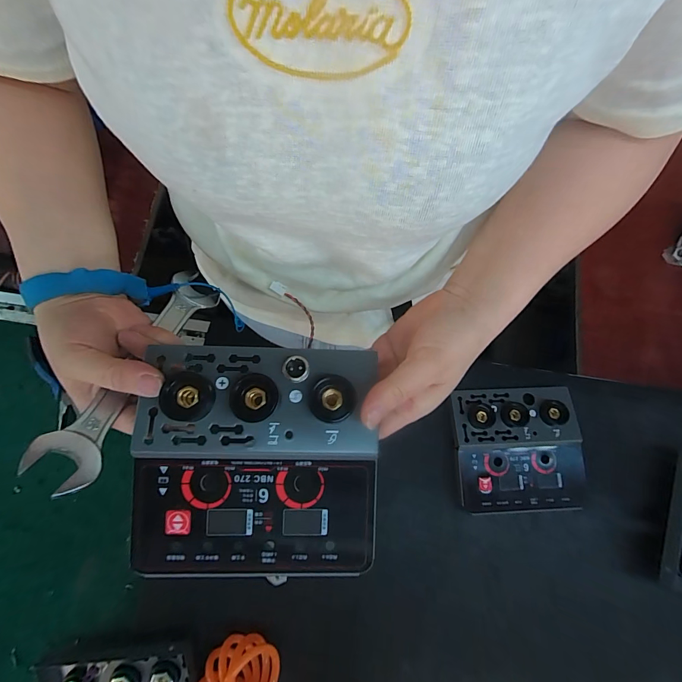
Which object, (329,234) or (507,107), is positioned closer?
(507,107)

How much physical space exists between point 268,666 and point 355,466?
0.309m

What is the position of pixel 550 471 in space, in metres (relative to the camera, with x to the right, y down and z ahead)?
(0.257, 0.160, 0.431)

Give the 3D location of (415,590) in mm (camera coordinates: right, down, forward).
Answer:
(90, 302, 424)

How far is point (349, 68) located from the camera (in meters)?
0.137

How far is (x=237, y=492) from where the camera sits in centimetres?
22.6

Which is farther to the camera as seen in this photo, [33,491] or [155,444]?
[33,491]

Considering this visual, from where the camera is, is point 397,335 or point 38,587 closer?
point 397,335

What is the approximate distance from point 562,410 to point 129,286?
19.35 inches

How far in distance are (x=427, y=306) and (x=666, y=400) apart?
1.541ft

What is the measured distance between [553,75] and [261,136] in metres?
0.121

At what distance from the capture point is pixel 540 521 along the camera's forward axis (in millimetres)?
436

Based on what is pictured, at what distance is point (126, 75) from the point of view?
150mm

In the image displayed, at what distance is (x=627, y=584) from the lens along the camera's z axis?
0.414 meters

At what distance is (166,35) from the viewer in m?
0.134

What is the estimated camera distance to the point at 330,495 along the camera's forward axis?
0.755ft

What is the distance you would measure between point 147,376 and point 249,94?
16.6 centimetres

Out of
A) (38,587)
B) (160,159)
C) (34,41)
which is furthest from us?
(38,587)

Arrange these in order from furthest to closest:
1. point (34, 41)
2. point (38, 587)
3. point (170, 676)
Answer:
point (38, 587)
point (170, 676)
point (34, 41)

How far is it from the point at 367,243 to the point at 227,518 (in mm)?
193

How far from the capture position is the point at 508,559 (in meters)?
0.430

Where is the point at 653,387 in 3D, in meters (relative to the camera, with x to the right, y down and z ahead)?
(0.450, 0.066, 0.506)

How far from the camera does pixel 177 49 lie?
0.451ft
